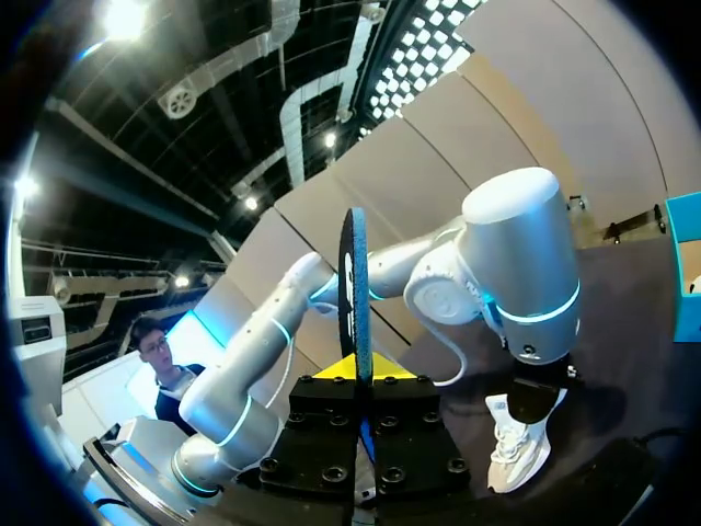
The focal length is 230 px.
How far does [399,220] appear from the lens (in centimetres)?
195.8

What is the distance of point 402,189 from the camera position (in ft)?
6.25

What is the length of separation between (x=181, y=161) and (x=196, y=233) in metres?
2.29

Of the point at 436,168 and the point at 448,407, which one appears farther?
the point at 436,168

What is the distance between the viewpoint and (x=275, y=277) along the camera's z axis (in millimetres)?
1757

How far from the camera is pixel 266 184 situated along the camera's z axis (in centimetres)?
583.2

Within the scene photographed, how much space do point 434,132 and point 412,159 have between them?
1.176ft

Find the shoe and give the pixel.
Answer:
(516, 444)

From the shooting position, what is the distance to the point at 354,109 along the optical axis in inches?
207.02

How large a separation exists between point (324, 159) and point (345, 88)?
2217 millimetres

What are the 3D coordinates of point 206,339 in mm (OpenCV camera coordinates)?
(-1291, 565, 1481)

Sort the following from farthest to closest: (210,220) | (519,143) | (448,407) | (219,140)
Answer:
(210,220) > (219,140) > (519,143) > (448,407)

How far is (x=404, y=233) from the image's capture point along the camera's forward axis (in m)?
1.98

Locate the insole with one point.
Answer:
(357, 289)

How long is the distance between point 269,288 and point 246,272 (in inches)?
9.85

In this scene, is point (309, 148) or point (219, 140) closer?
point (219, 140)

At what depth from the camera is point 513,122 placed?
61.01 inches

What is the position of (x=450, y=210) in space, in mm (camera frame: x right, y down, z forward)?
(764, -527, 1944)

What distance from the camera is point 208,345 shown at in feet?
4.84
